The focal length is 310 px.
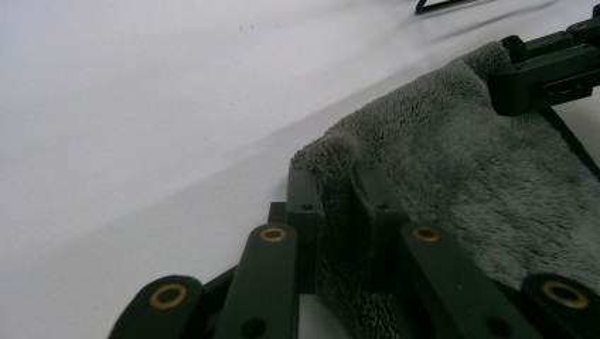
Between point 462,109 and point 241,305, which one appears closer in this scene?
point 241,305

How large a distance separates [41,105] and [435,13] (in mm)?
242

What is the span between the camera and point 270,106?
0.145m

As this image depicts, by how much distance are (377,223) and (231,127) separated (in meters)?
0.083

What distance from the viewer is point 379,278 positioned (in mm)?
77

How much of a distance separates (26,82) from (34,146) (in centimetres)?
3.0

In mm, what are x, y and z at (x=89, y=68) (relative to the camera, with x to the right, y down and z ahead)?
(-89, -43, 129)

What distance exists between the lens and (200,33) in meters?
0.154

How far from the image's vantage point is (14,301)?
0.291 ft

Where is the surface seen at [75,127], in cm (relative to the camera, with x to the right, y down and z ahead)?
(-8.6, -1.6, 11.6)

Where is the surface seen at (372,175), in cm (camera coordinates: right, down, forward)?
(2.2, 0.2, 9.2)

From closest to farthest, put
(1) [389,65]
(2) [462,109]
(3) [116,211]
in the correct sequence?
(3) [116,211] → (2) [462,109] → (1) [389,65]

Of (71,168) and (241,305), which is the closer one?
(241,305)

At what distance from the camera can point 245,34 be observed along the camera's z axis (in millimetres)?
162

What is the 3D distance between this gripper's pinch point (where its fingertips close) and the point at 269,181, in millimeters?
27

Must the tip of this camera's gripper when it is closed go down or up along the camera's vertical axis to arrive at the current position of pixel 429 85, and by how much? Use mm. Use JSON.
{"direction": "up", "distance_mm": 43}

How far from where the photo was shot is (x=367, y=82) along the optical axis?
17.0 cm

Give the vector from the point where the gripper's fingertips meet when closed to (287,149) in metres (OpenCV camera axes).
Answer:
(-0.015, -0.017, 0.024)

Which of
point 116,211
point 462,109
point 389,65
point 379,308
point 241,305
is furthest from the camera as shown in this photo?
point 389,65

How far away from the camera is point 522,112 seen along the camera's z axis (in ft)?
0.487

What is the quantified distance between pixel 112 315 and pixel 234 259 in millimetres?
40

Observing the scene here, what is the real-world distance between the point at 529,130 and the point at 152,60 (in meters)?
0.185

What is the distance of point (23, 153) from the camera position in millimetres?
107

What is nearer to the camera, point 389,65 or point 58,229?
point 58,229

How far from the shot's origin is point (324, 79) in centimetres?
16.2

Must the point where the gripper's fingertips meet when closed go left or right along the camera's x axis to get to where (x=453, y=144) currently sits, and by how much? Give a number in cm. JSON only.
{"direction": "right", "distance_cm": 5.5}
